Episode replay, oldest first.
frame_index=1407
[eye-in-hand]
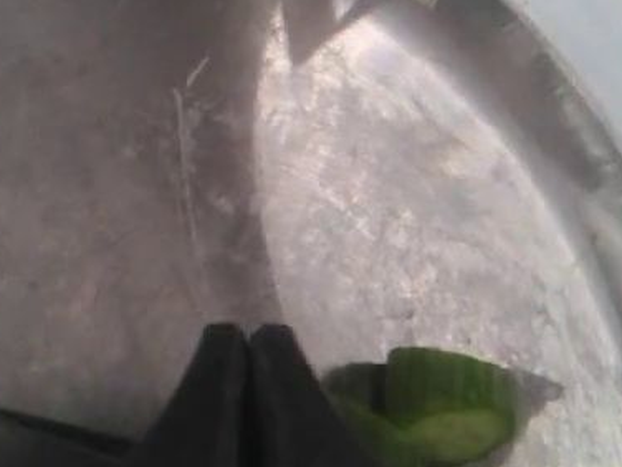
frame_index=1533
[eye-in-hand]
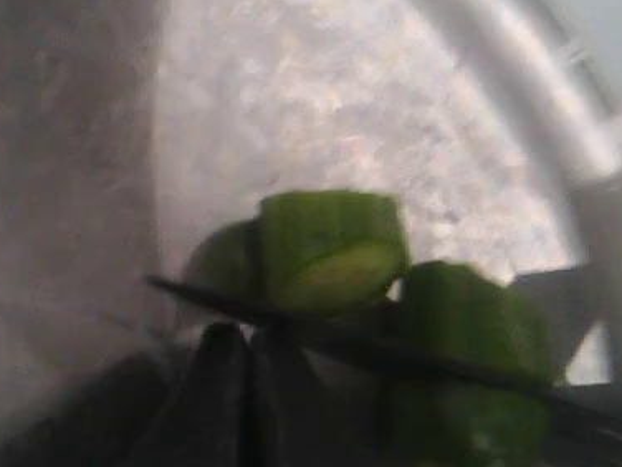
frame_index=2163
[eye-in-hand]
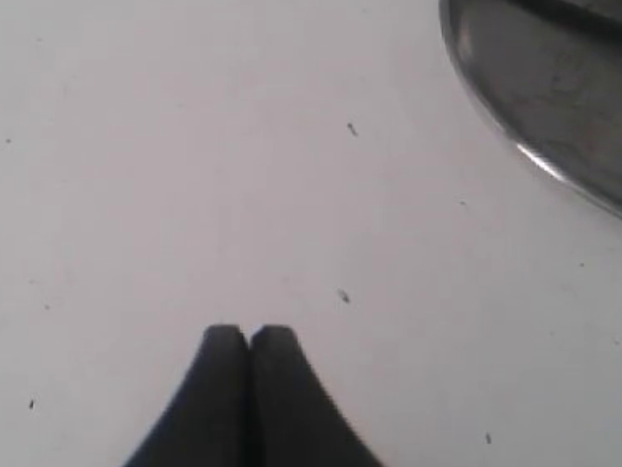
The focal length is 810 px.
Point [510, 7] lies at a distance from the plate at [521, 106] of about 6 cm.
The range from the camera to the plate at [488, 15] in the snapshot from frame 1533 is 20 cm.
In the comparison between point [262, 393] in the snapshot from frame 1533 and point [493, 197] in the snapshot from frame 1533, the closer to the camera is point [262, 393] in the snapshot from frame 1533.
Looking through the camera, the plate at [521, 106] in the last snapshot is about 30 cm away.
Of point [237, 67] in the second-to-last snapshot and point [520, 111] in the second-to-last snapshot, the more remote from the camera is point [520, 111] in the second-to-last snapshot.
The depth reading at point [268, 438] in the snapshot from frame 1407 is 9 cm.
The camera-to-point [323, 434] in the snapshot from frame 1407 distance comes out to 9 cm.
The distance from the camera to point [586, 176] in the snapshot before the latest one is 20 cm.
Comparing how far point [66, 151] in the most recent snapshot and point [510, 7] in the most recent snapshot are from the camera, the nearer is point [66, 151] in the most recent snapshot.
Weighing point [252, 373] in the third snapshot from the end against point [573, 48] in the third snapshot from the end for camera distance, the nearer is point [252, 373] in the third snapshot from the end.
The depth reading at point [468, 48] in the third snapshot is 32 cm.
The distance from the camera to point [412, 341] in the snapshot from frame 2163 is 23 cm.
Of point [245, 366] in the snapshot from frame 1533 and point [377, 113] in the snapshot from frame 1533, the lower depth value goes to point [245, 366] in the snapshot from frame 1533.
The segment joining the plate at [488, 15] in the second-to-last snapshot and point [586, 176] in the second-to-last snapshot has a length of 5 cm.
